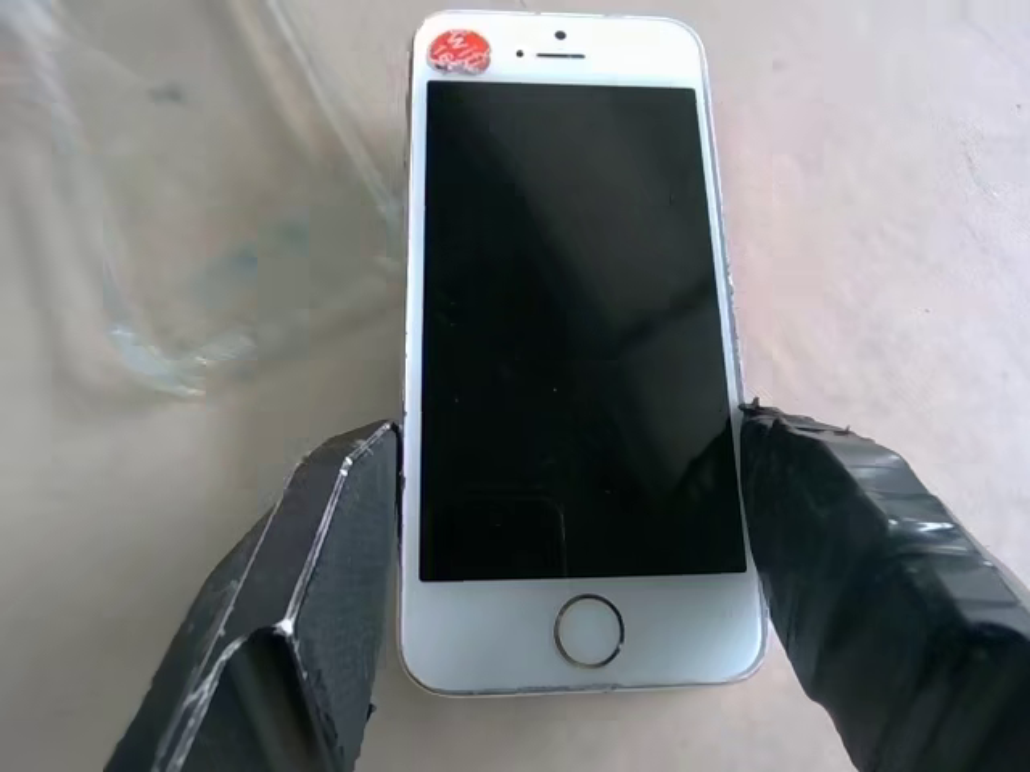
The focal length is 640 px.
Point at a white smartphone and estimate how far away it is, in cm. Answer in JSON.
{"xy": [576, 555], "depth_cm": 9.6}
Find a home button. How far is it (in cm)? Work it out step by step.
Location: (588, 623)
Edge pixels: (589, 594), (589, 668)
Apparent size = 668 - 594 = 74 px
Actual size ~ 1.0 cm
Distance = focal length * actual size / apparent size = 640 * 1.0 / 74 = 8.6 cm
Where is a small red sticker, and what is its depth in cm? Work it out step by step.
Location: (459, 52)
Edge pixels: (428, 51), (490, 51)
Apparent size = 490 - 428 = 62 px
Actual size ~ 1.1 cm
Distance = focal length * actual size / apparent size = 640 * 1.1 / 62 = 11.4 cm
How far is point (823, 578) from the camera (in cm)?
7.4
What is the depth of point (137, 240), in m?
0.132
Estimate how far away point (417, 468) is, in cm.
9.8
